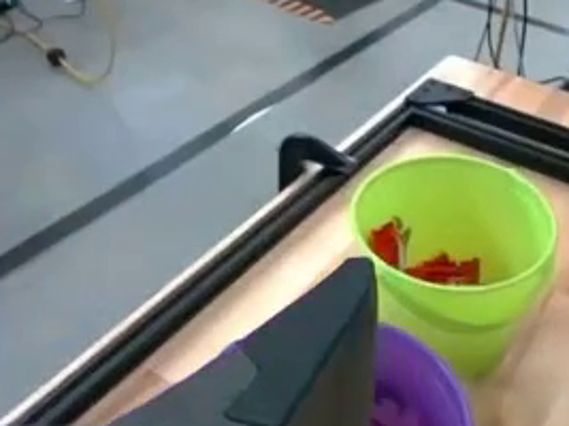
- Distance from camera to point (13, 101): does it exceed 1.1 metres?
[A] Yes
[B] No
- [A]
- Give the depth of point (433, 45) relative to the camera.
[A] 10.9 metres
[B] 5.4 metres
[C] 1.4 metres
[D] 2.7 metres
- [D]
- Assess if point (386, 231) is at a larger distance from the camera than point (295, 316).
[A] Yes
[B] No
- [A]
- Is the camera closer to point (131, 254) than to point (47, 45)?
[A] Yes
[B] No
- [A]
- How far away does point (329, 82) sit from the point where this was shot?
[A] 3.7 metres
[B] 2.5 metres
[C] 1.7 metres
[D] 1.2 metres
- [B]
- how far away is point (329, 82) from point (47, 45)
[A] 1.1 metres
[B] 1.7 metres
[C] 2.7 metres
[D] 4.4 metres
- [A]
